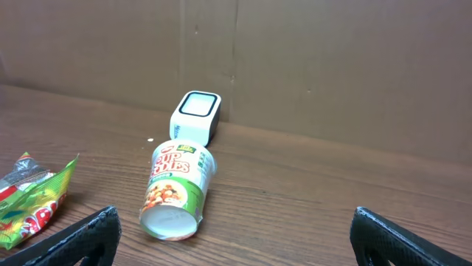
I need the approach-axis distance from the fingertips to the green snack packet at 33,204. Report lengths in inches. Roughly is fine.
6 inches

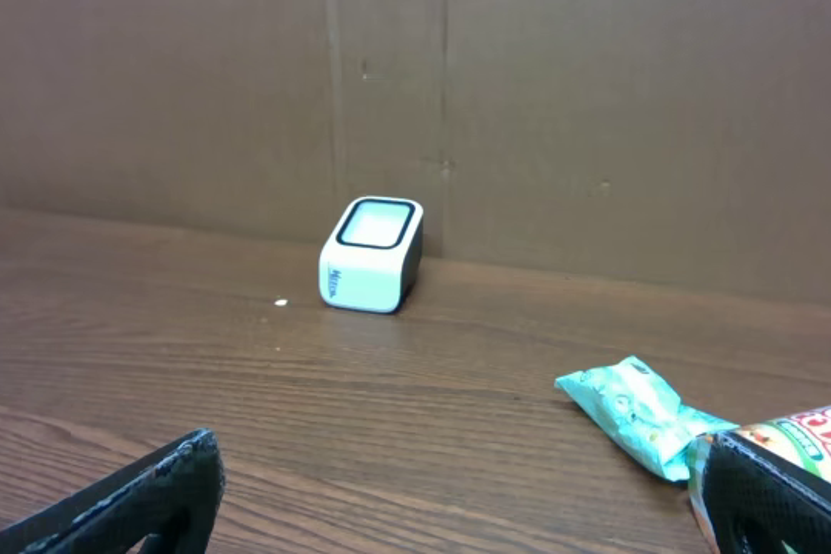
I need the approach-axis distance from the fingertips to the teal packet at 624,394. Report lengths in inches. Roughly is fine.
9 inches

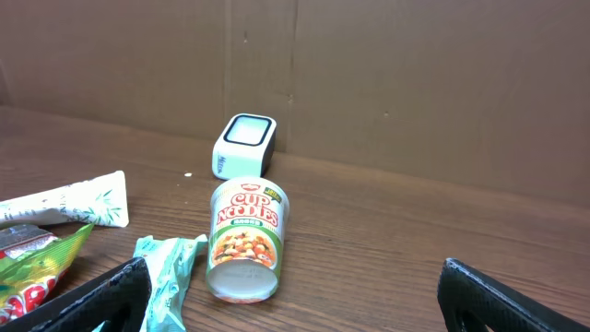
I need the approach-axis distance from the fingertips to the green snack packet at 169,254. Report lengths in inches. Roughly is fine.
6 inches

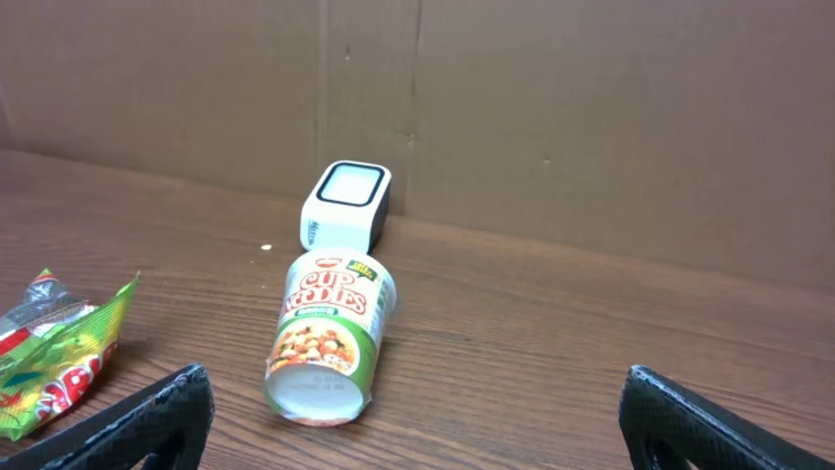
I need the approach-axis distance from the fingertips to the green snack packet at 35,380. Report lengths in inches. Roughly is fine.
5 inches

